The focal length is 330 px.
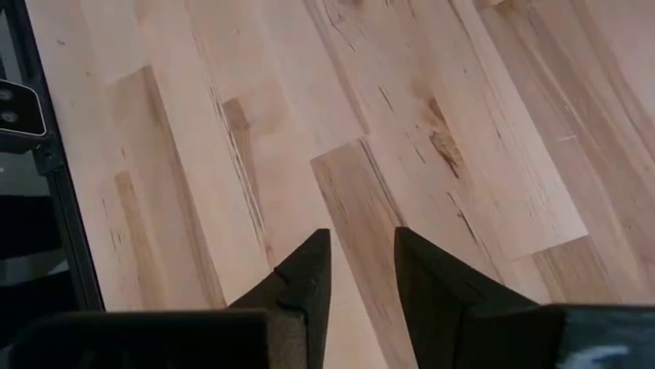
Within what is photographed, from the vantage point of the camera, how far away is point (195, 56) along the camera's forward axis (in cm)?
24.2

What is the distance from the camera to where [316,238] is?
96 mm

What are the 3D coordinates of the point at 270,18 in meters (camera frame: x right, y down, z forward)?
(-0.044, -0.117, 0.232)

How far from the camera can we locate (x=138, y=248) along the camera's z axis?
0.239m

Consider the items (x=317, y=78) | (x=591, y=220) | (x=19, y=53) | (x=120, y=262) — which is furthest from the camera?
(x=19, y=53)

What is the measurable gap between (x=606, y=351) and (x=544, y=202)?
0.175m

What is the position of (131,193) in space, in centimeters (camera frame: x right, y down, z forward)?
(-15.0, 0.6, 24.5)

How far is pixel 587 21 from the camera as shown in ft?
0.620

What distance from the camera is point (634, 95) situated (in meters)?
0.181

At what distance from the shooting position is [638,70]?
0.182 metres

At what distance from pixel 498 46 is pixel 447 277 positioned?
7.09 inches

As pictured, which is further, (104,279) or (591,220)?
(104,279)

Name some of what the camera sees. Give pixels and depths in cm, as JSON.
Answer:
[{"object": "wooden table", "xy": [306, 113], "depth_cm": 22.1}]

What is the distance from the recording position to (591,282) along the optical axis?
17.9 centimetres

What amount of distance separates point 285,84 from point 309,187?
7.2 cm

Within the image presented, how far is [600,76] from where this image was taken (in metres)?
0.186

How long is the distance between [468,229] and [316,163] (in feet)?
0.331

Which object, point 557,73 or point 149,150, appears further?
point 149,150
